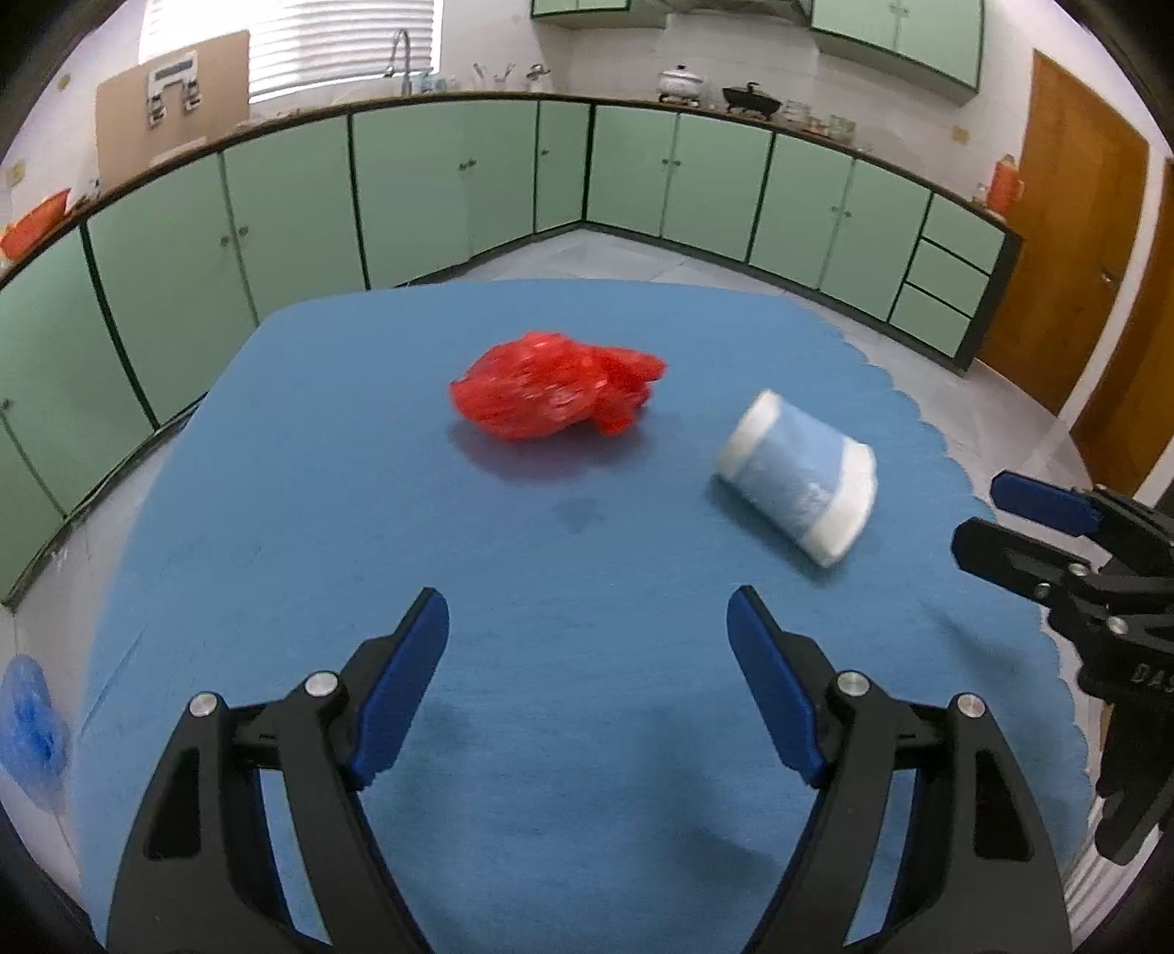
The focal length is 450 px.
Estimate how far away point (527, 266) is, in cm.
178.9
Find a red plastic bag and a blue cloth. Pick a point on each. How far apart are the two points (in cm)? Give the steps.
Red plastic bag: pixel (544, 382), depth ≈ 20.6 cm
Blue cloth: pixel (588, 787), depth ≈ 12.8 cm
Difference in the image plane ≈ 15.1 cm
Depth difference = 20.6 − 12.8 = 7.8 cm
Total distance = √(difference in the image plane² + depth difference²) = √(15.1² + 7.8²) = 17.0 cm
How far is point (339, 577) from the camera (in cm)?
17.4
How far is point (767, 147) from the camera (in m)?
1.49
